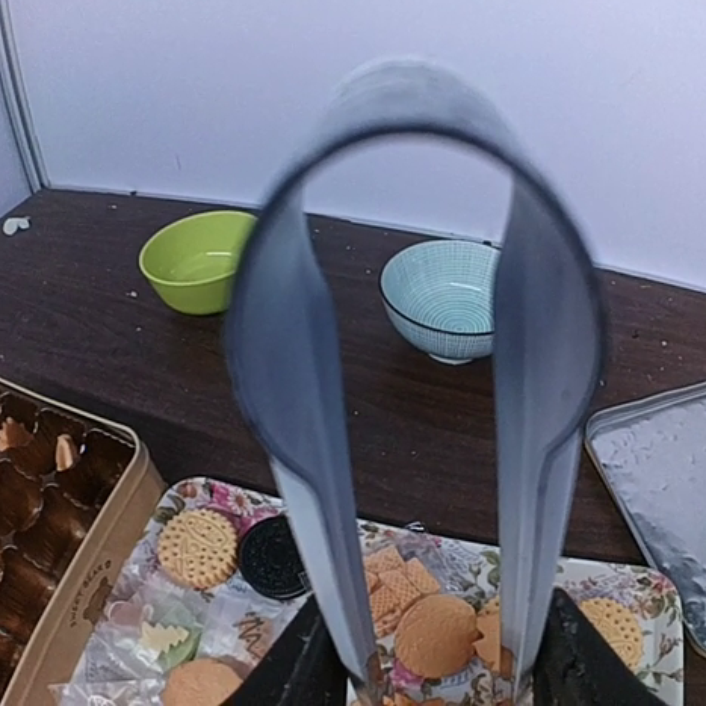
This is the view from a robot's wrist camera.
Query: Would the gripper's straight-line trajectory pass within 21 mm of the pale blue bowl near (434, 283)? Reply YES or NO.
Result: NO.
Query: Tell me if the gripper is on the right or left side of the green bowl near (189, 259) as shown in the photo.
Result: right
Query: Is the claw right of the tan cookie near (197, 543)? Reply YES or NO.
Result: YES.
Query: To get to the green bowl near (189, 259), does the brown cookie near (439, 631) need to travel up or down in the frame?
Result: up
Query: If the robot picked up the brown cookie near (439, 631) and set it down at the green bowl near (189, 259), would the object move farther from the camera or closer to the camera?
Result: farther
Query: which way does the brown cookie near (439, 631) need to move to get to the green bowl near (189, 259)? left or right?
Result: left
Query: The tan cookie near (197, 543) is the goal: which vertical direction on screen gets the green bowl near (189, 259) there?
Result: down
